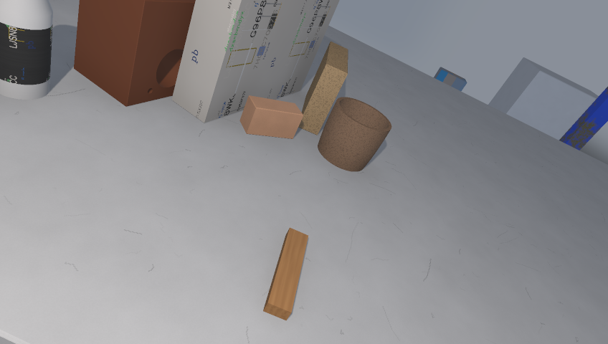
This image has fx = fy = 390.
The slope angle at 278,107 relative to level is 1°.
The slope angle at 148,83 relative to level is 90°.
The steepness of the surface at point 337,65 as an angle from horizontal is 2°.
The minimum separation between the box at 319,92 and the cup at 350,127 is 0.007 metres.
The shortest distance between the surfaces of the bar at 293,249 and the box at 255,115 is 0.154 metres.
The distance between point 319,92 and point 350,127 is 0.074 metres.
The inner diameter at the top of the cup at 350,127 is 0.066 metres.
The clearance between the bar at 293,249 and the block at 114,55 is 0.213 metres.
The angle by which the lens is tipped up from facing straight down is 59°.
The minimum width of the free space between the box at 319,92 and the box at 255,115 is 0.021 metres.
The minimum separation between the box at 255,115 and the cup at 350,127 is 0.031 metres.
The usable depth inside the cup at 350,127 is 0.056 metres.
